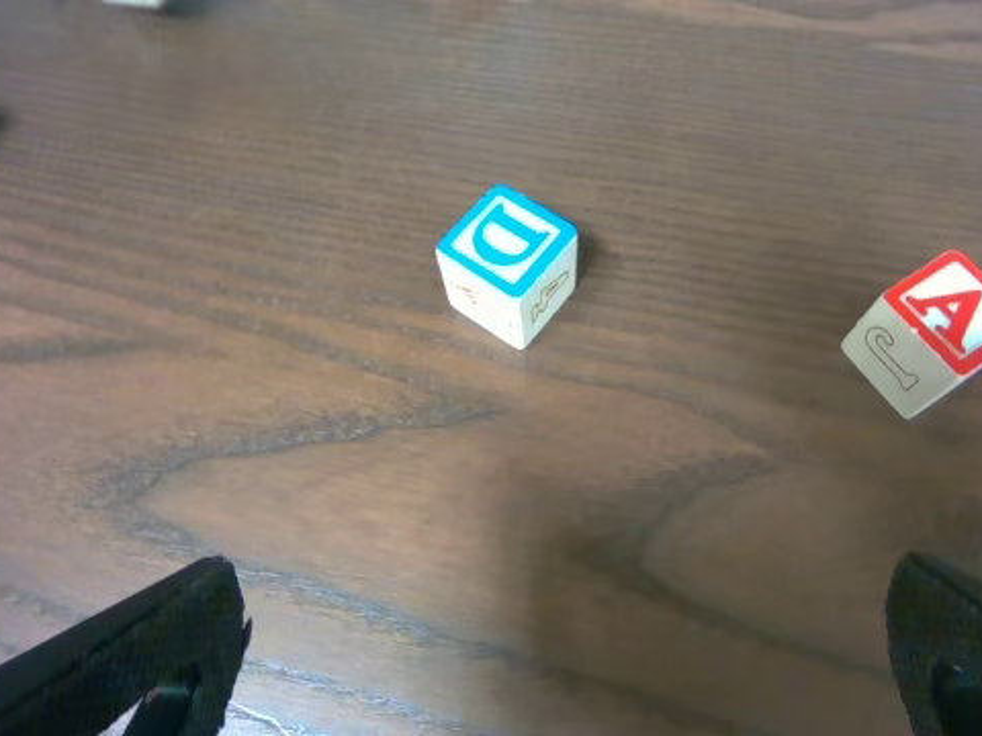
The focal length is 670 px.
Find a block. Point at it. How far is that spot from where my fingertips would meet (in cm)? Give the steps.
Where the fingertips would meet: at (553, 608), depth ≈ 9.5 cm
Block: at (944, 319), depth ≈ 17.2 cm
Forward = object depth - fingertip depth = 17.2 - 9.5 = 7.7 cm
Right of the fingertips ≈ 10.2 cm
Down from the fingertips ≈ -4.7 cm
Distance = √(forward² + right² + down²) = √(7.7² + 10.2² + (-4.7)²) = 13.6 cm
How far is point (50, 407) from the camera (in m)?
0.193
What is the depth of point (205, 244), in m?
0.218
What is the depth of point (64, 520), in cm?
17.9
